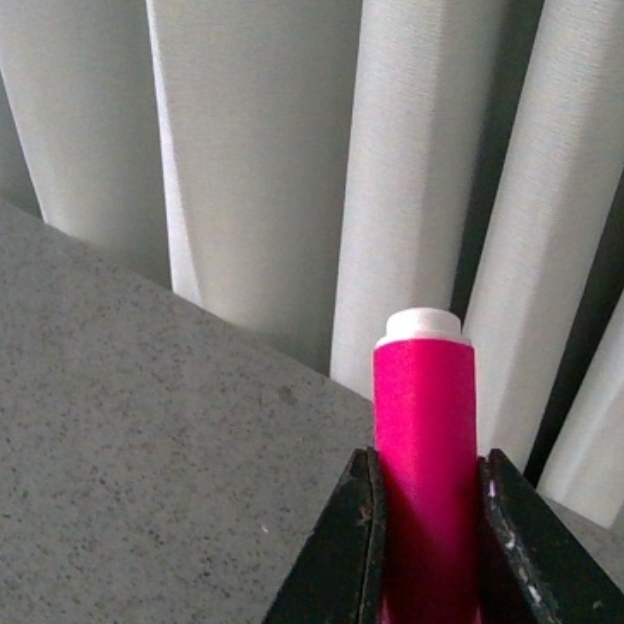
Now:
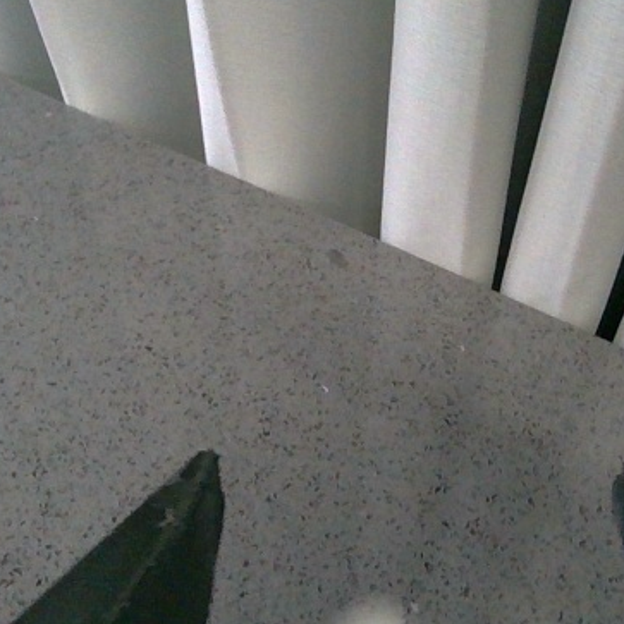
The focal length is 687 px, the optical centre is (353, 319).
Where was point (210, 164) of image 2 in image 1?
[175, 291]
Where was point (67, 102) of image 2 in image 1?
[46, 220]
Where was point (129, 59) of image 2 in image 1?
[106, 191]
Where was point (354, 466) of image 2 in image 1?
hidden
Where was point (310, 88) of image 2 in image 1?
[269, 238]
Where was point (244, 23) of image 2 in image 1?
[212, 182]
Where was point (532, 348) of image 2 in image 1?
hidden
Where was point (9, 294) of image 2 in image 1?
out of view
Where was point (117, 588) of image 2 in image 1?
on the gripper
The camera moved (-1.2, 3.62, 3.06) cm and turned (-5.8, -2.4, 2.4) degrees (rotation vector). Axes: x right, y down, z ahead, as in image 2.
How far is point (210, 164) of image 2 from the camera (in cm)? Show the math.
Same point in image 1: (175, 291)
Lens distortion: small
Without the rotation = (175, 291) rotated by (5.8, 2.4, -2.4) degrees = (202, 228)
Shift in y = 228 − 164 = 64 px
Pixels from centre = 228 − 319 = -91 px
Depth = (focal length × move down − pixels from centre × move ahead) / shift = (687 × 3.62 − (-91) × 3.06) / 64 = (2486.94 − (-278.46)) / 64 = 2765.4 / 64 = 43.2 cm
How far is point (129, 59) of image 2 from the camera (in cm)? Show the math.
Same point in image 1: (106, 191)
Lens distortion: small
Without the rotation = (106, 191) rotated by (5.8, 2.4, -2.4) degrees = (126, 130)
Shift in y = 130 − 59 = 71 px
Pixels from centre = 130 − 319 = -189 px
Depth = (focal length × move down − pixels from centre × move ahead) / shift = (687 × 3.62 − (-189) × 3.06) / 71 = (2486.94 − (-578.34)) / 71 = 3065.28 / 71 = 43.2 cm
